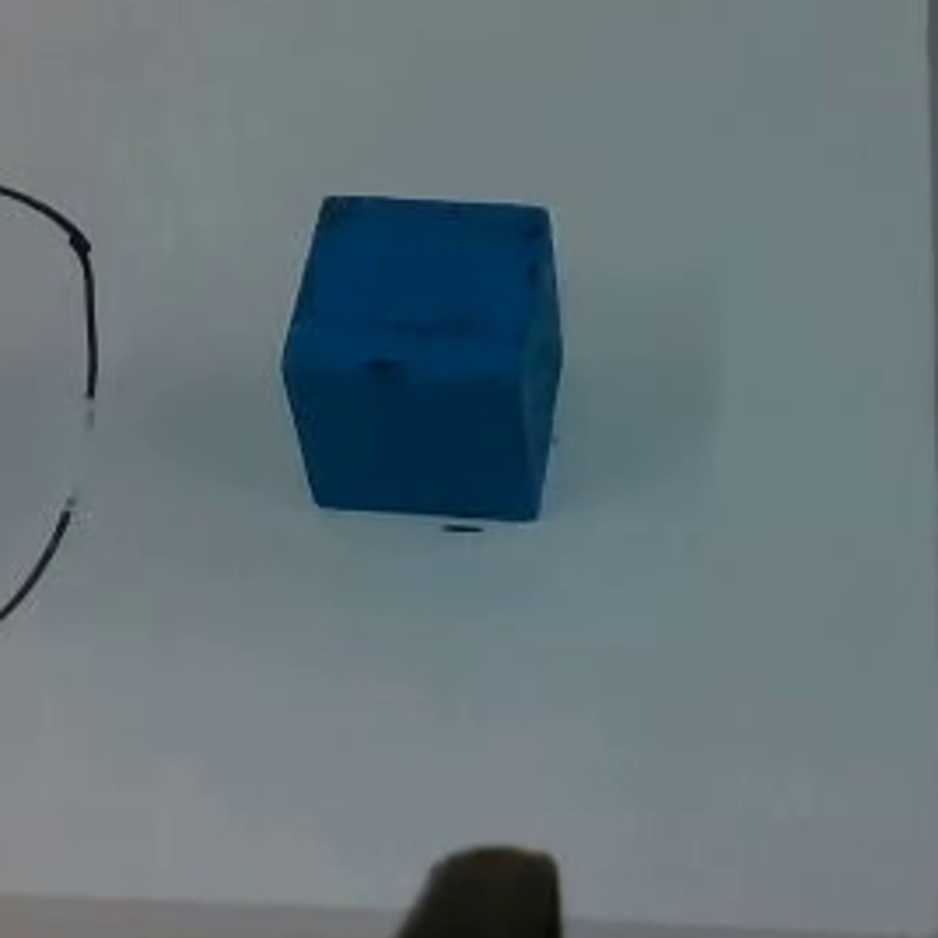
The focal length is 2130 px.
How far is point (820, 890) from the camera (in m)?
0.404
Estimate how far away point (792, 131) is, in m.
0.536
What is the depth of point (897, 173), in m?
0.525
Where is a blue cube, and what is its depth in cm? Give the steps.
Position in the image: (425, 330)
Opposite edges: (414, 511), (432, 200)
Size in the image = sqrt((432 - 414)^2 + (511 - 200)^2) = 312 px
Real size: about 6.7 cm
Depth = focal length * real size / size in the image = 2130 * 6.7 / 312 = 45.7 cm
